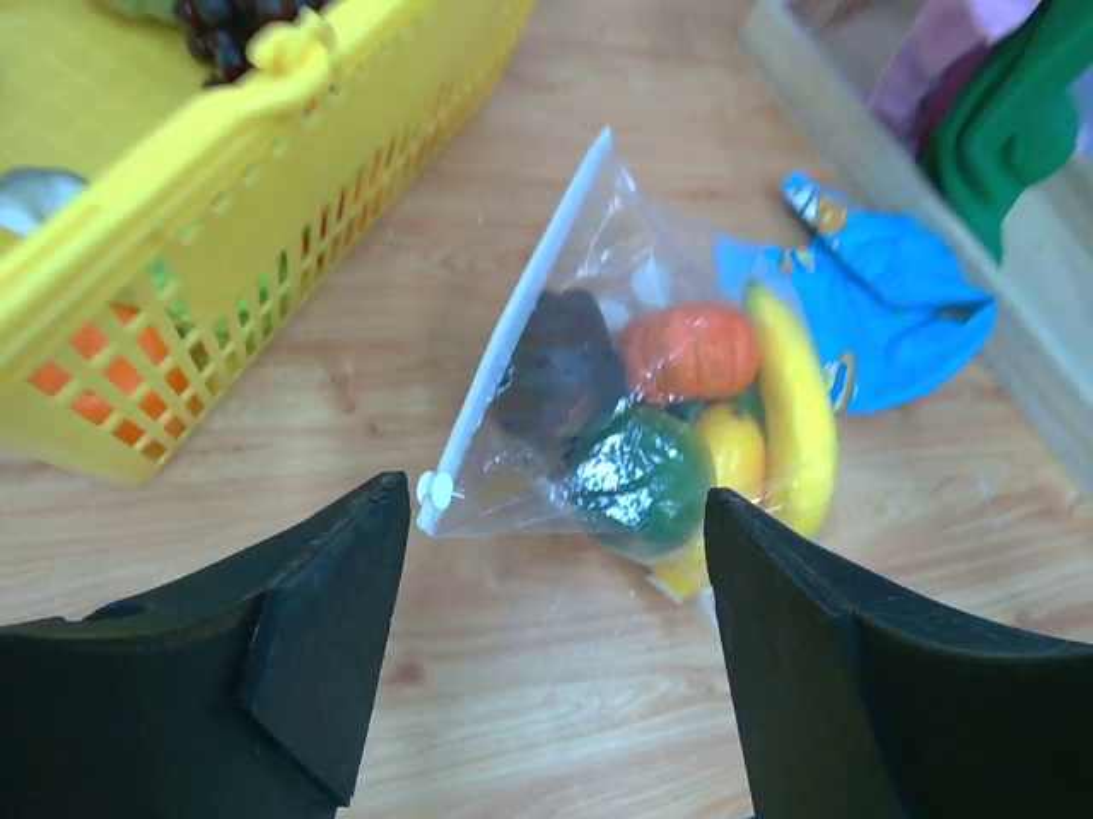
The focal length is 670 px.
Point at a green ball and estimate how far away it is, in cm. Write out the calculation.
Position in the image: (639, 478)
Endpoints: (601, 430), (692, 541)
Apparent size = √((692 - 601)² + (541 - 430)²) = 144 px
True size ≈ 6.9 cm
Distance = focal length × true size / apparent size = 670 × 6.9 / 144 = 32.1 cm
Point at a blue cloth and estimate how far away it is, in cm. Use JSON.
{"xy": [897, 319], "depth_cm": 53.0}
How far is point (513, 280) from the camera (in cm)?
46.8
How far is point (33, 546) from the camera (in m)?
0.333
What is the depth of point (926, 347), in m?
0.512
